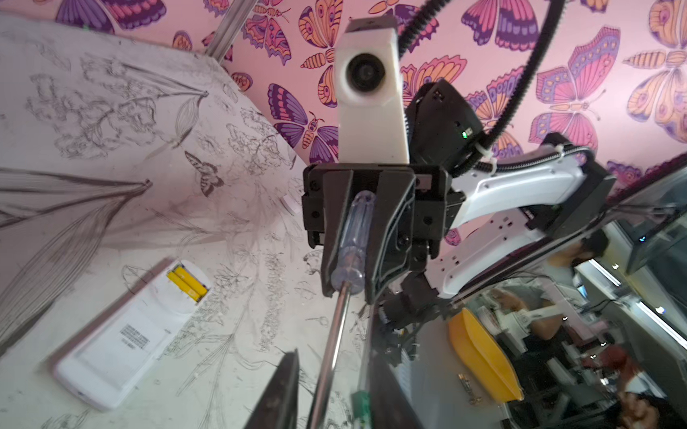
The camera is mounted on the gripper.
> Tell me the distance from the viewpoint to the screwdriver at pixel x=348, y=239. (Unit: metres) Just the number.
0.137
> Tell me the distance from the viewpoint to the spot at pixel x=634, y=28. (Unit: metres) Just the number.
0.592
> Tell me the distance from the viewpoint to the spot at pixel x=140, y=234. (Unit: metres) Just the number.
0.316
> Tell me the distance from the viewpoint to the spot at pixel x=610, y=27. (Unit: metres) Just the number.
0.600
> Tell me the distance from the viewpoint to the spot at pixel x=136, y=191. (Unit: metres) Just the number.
0.342
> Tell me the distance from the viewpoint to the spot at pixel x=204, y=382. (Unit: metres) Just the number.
0.279
